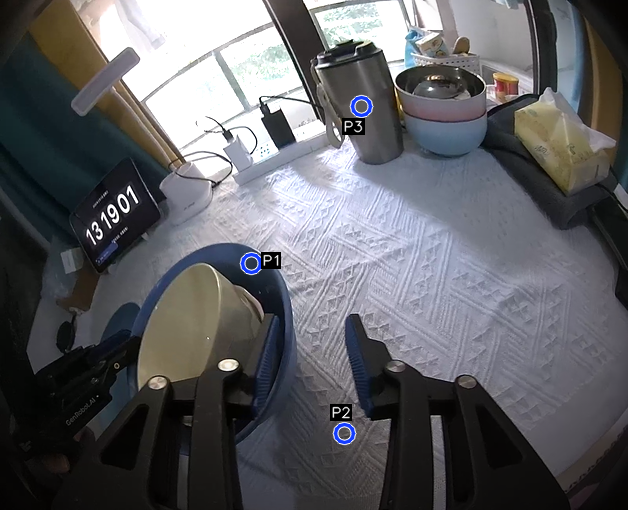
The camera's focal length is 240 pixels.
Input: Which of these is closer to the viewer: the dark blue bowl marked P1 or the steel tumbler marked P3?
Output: dark blue bowl
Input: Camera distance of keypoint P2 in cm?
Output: 14.6
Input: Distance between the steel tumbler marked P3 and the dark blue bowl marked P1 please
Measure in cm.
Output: 22.3
